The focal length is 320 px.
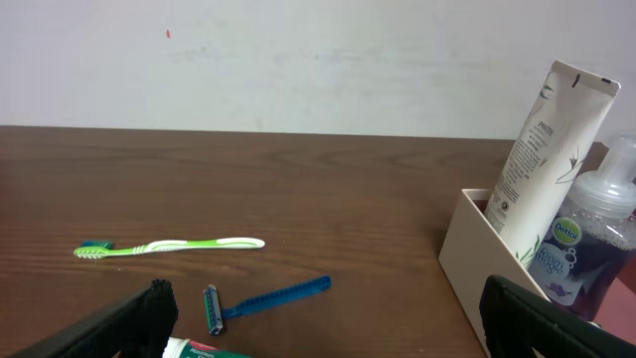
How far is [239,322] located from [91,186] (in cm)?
30.9

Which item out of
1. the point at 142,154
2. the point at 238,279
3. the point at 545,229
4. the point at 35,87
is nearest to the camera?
the point at 545,229

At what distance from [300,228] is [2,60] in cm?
57.4

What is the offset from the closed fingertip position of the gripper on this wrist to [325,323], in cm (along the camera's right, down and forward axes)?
(0.5, 9.0, 18.2)

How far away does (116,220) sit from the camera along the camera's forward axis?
37.6 centimetres

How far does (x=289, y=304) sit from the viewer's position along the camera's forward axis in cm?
29.2

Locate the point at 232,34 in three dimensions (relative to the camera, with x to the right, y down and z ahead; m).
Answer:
(-0.145, -0.238, 0.525)

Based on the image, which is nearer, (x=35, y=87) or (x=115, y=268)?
(x=115, y=268)

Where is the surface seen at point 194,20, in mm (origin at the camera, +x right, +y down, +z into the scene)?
(-202, -254, 511)

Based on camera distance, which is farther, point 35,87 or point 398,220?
point 35,87

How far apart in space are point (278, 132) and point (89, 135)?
13.00 inches

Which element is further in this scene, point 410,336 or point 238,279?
point 238,279

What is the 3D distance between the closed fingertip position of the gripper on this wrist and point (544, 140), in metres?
0.22

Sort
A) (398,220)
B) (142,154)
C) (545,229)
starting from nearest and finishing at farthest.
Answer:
(545,229)
(398,220)
(142,154)

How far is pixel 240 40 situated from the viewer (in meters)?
0.53

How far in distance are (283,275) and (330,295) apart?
0.05m

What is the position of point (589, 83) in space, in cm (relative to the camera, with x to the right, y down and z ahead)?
(16.7, -6.0, 19.8)

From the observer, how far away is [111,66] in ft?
1.77

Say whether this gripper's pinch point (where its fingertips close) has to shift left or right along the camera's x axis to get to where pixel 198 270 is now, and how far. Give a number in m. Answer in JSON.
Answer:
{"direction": "left", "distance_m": 0.120}

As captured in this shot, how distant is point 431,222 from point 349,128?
27.7 cm

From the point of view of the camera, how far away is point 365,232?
0.39 metres

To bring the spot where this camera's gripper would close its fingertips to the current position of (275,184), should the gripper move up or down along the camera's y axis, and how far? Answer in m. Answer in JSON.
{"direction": "up", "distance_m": 0.027}

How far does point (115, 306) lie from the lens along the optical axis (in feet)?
0.23

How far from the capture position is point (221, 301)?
0.953 ft

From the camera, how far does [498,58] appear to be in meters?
0.57

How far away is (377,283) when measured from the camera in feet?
1.05

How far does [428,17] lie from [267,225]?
427 millimetres
